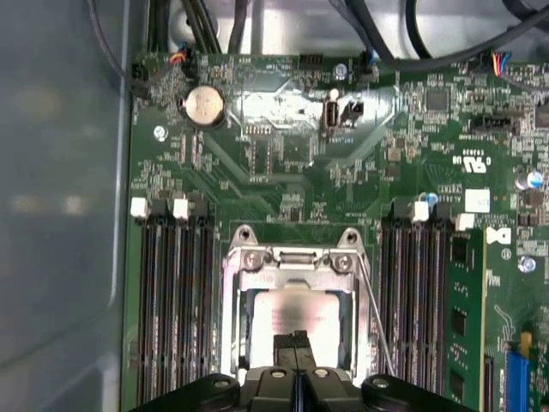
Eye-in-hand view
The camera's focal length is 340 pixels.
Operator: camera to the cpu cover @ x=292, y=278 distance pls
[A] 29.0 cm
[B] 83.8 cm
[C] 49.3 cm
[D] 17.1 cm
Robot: D
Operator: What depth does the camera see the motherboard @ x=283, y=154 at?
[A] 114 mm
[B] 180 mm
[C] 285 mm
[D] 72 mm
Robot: B
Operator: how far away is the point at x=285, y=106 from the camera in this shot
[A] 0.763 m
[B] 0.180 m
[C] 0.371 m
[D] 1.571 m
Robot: B
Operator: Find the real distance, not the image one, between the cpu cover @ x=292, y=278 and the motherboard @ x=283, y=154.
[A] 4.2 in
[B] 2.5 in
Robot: B
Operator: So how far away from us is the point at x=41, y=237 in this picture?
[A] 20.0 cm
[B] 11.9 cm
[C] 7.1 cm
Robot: B
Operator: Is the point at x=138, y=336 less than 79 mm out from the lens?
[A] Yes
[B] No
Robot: B
